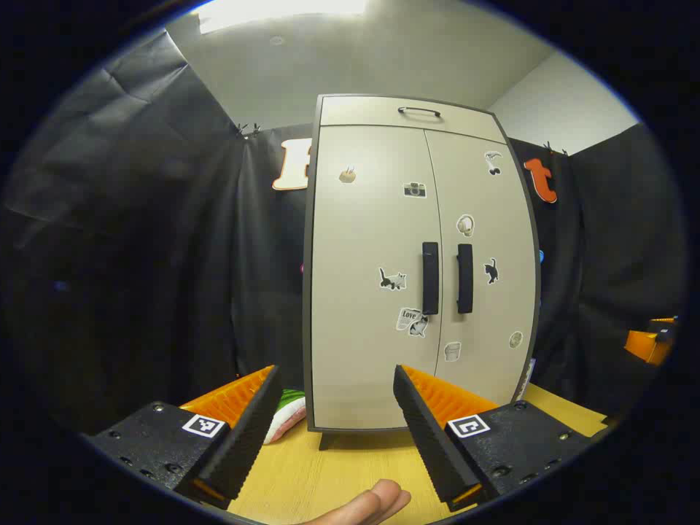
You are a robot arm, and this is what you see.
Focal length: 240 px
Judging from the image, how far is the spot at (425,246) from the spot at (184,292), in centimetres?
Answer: 67.3 centimetres.
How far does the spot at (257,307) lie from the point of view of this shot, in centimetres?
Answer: 84.1 centimetres.
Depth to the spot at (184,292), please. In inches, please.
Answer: 22.6 inches.
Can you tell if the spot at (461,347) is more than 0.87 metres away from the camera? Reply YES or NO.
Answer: NO.
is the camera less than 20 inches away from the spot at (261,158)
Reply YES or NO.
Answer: NO.
